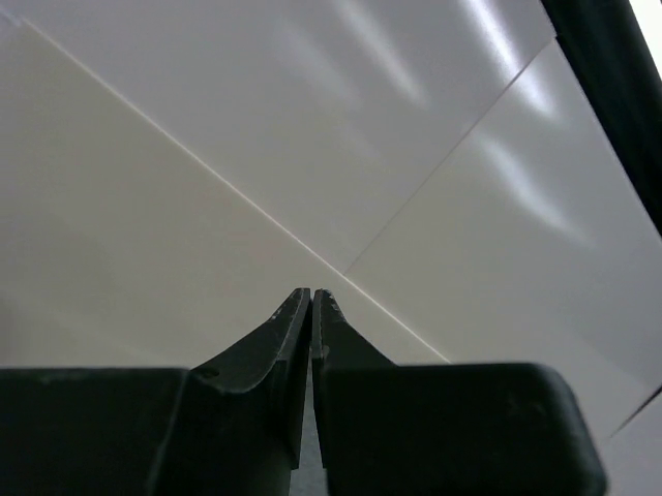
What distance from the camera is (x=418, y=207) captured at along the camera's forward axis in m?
0.77

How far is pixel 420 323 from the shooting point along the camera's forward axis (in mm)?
846

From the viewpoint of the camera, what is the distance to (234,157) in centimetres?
66.8

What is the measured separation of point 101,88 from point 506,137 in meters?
0.70

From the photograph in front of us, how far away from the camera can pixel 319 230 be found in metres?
0.75

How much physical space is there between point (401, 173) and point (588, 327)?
61.7 cm

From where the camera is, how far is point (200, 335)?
73.5 cm

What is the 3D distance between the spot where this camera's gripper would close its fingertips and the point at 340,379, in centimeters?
11.6

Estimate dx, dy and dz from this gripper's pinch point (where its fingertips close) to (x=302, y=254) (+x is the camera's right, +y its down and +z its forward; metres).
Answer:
(-0.034, -0.015, 0.600)

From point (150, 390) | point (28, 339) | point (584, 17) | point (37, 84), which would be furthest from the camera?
point (584, 17)

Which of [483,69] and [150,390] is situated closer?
[150,390]

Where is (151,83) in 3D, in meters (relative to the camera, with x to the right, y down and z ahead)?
(-0.257, -0.255, 0.597)

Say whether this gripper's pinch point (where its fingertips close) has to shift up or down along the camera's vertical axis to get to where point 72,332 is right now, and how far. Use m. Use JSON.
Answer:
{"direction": "down", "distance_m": 0.115}

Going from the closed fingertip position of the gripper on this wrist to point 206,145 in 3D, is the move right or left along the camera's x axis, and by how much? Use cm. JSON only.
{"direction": "left", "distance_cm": 18.4}

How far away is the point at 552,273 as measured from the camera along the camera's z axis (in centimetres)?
88.4

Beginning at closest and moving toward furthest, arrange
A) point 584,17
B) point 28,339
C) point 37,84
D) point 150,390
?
1. point 150,390
2. point 37,84
3. point 28,339
4. point 584,17

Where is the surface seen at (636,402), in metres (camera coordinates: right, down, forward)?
(0.835, 0.397, 1.063)

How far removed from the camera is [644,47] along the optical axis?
754 millimetres

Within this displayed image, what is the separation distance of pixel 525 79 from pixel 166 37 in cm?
62.9

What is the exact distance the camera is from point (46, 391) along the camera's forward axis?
33 mm

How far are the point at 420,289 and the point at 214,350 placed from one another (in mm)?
422

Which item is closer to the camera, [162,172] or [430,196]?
[162,172]

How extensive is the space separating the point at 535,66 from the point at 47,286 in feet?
3.05

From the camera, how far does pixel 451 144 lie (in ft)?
2.48

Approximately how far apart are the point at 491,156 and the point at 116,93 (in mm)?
658

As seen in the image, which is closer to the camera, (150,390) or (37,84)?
(150,390)

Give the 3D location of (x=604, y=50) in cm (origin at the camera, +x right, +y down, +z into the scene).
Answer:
(52.5, -38.0, 74.4)
